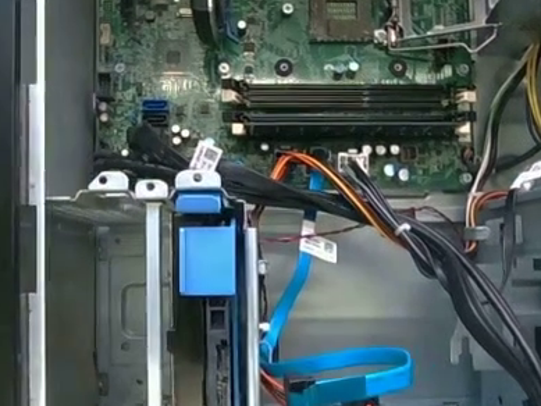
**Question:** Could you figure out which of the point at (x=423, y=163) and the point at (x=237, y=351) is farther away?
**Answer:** the point at (x=423, y=163)

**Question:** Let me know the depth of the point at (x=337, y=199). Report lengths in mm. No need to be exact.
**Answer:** ~310 mm

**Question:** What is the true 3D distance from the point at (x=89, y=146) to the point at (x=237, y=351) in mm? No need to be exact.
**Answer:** ~176 mm

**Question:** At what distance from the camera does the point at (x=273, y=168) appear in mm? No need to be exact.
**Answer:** ~321 mm

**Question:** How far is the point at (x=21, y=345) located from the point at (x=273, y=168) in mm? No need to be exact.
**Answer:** ~172 mm

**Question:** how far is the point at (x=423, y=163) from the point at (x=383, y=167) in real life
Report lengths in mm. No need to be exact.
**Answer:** ~29 mm

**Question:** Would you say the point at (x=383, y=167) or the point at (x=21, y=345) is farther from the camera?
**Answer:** the point at (x=383, y=167)

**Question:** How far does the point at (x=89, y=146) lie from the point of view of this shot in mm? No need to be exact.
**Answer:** ~333 mm

